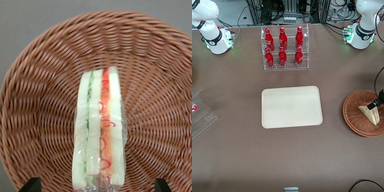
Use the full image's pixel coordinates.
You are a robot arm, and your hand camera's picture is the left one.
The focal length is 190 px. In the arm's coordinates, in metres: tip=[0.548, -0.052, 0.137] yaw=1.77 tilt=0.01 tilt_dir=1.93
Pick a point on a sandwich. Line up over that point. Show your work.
Sandwich: pixel (99, 131)
Going straight down, the gripper lands at: (100, 175)
Offset right in the picture ~ -0.001 m
Offset up in the picture ~ 0.034 m
Picture right, in the arm's axes = (cos(yaw), sin(yaw)) = (cos(1.77), sin(1.77)) = (-0.198, 0.980)
Picture up, in the arm's axes = (-sin(yaw), cos(yaw)) = (-0.980, -0.198)
Move = offset right * picture right + offset up * picture up = -0.001 * (-0.198, 0.980) + 0.034 * (-0.980, -0.198) = (-0.033, -0.008) m
New position = tip + move = (0.548, -0.052) + (-0.033, -0.008) = (0.515, -0.060) m
Distance to move = sqrt((-0.033)**2 + (-0.008)**2) = 0.034 m
Lined up before moving (within 0.02 m)? 0.034 >= 0.02, so no
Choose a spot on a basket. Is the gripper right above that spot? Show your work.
Basket: pixel (177, 96)
Going straight down, the gripper lands at: (100, 175)
Offset right in the picture ~ 0.106 m
Offset up in the picture ~ 0.064 m
Picture right, in the arm's axes = (cos(yaw), sin(yaw)) = (cos(1.77), sin(1.77)) = (-0.198, 0.980)
Picture up, in the arm's axes = (-sin(yaw), cos(yaw)) = (-0.980, -0.198)
Move = offset right * picture right + offset up * picture up = 0.106 * (-0.198, 0.980) + 0.064 * (-0.980, -0.198) = (-0.084, 0.091) m
New position = tip + move = (0.548, -0.052) + (-0.084, 0.091) = (0.464, 0.039) m
Distance to move = sqrt((-0.084)**2 + 0.091**2) = 0.124 m
Lined up (within 0.02 m)? 0.124 >= 0.02, so no
